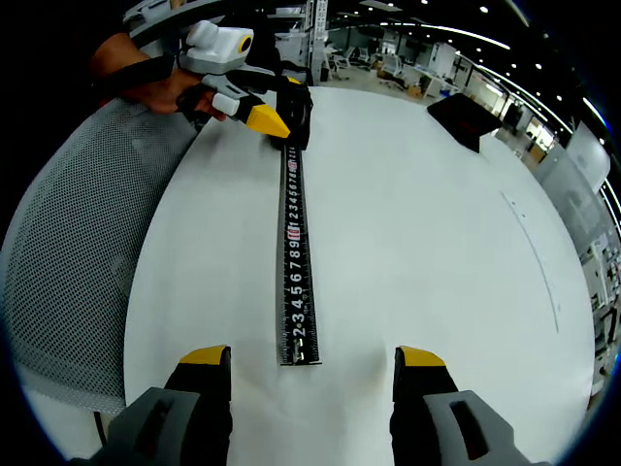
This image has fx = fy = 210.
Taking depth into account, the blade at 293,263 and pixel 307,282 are 1.7 centimetres apart.
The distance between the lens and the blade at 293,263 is 15.0 centimetres.
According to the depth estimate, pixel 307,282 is 14.3 centimetres from the camera.
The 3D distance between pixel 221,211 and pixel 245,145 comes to 12.9 centimetres.
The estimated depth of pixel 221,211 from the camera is 18.9 centimetres.
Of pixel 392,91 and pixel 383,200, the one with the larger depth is pixel 392,91.
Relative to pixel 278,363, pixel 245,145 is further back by 13.4 centimetres.
